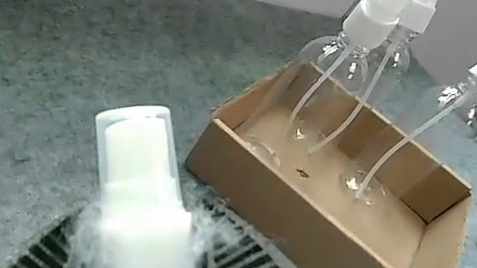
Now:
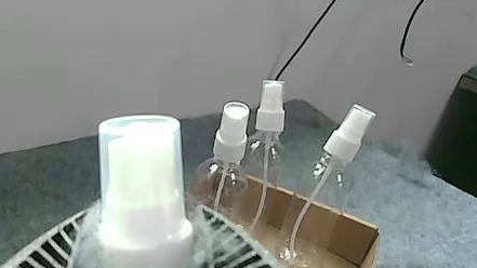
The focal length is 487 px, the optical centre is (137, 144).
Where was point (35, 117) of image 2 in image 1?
out of view
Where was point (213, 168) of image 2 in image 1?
[329, 49]
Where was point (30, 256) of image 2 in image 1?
on the gripper
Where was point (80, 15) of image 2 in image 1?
out of view
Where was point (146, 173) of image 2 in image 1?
moved
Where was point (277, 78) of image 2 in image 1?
out of view
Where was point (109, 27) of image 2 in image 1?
out of view
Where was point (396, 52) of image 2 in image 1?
out of view
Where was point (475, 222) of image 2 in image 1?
out of view
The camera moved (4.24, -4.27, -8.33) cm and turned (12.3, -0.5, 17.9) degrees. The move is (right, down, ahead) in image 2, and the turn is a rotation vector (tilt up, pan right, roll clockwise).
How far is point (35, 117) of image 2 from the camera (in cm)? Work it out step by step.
Same point in image 1: out of view, so can't triangulate
Depth: about 51.2 cm
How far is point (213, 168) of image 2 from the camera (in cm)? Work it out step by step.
Same point in image 1: (329, 49)
Lens distortion: small
Without the rotation = (329, 49) rotated by (-12.3, 0.5, -17.9) degrees = (306, 100)
Shift in x = 306 - 213 = 93 px
Pixels from centre = 306 - 137 = 169 px
Depth = (focal length * move right - pixels from centre * move ahead) / shift = (487 * 4.24 - 169 * (-8.33)) / 93 = (2064.88 - (-1407.77)) / 93 = 3472.65 / 93 = 37.3 cm
